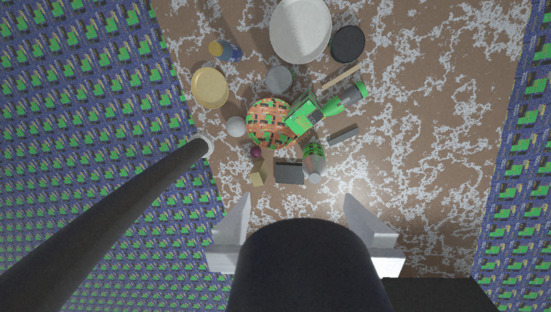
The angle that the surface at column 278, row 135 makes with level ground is 28°.
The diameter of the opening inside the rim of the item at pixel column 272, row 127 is 16 cm.
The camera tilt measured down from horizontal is 65°.
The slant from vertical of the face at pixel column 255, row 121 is 55°.
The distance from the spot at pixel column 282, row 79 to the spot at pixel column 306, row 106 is 15 cm.
